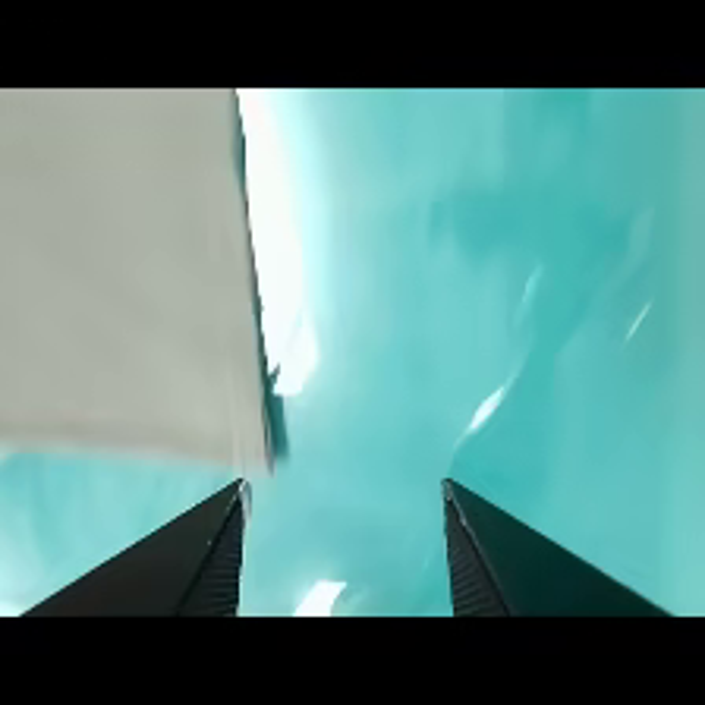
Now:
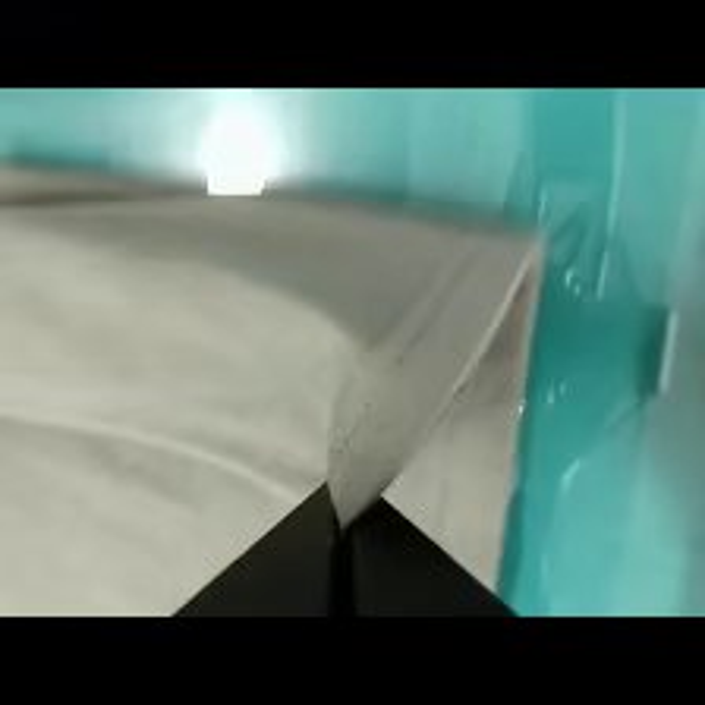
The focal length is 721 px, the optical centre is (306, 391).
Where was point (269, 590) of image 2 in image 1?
on the gripper
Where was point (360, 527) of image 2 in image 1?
on the gripper
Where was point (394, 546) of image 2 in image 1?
on the gripper
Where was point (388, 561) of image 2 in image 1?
on the gripper
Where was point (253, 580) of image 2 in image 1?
on the gripper
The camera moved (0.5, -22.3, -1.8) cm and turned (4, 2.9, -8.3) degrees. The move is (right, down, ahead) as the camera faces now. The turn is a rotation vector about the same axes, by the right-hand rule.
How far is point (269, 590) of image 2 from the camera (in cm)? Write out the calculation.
Same point in image 1: it moves with the camera, so can't triangulate
Depth ≈ 11.1 cm
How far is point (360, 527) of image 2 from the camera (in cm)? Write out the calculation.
Same point in image 1: it moves with the camera, so can't triangulate
Depth ≈ 13.6 cm
